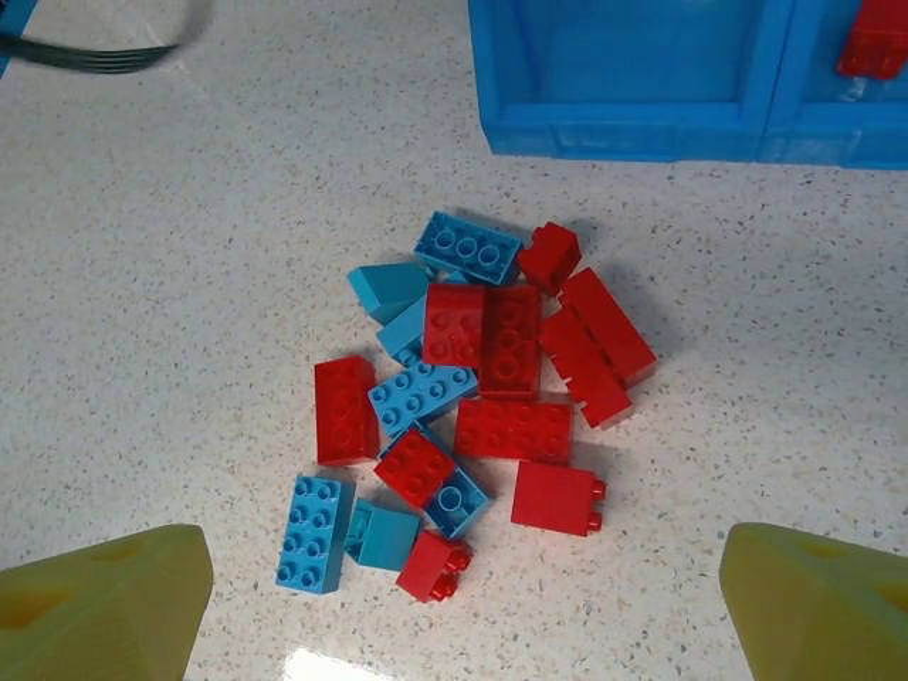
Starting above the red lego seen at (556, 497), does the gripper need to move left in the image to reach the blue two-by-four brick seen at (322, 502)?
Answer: yes
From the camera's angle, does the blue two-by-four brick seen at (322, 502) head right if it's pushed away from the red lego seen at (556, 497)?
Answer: no
